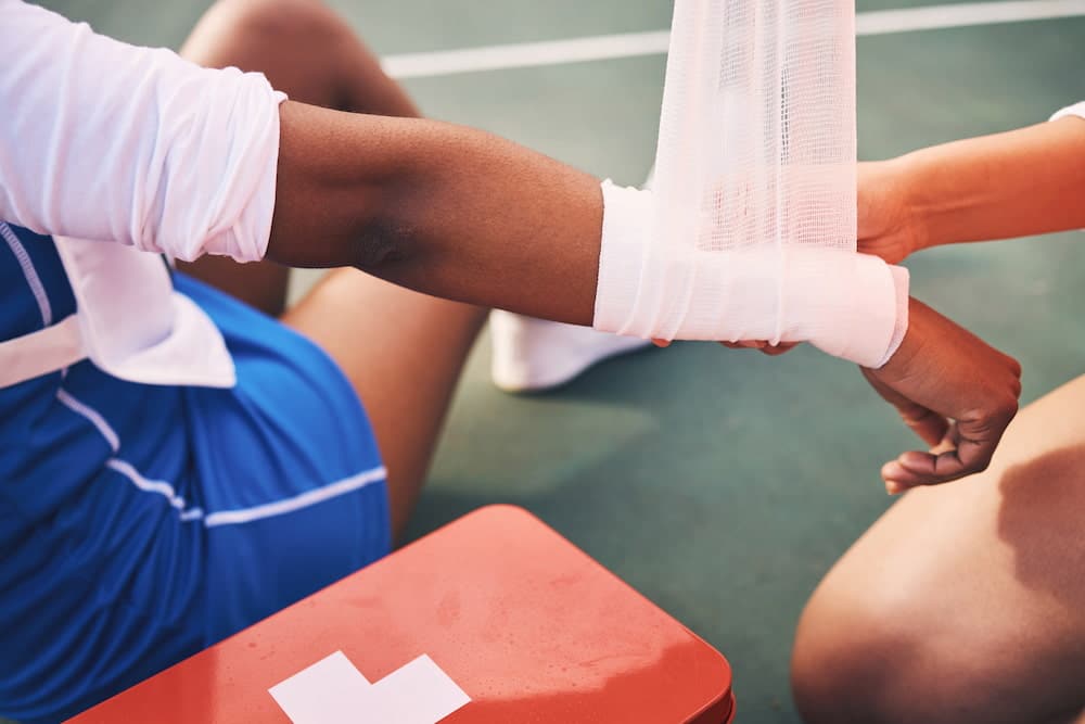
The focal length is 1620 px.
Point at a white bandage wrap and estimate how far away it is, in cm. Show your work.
Position in the image: (745, 290)
Edge pixels: (600, 266), (906, 318)
Size in the image = sqrt((906 - 600)^2 + (318 - 266)^2) = 310 px
Physical size: about 16.0 cm
Depth = focal length * physical size / size in the image = 1620 * 16.0 / 310 = 83.6 cm
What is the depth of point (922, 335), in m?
0.865
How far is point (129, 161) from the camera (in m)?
0.755
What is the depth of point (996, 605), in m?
0.956
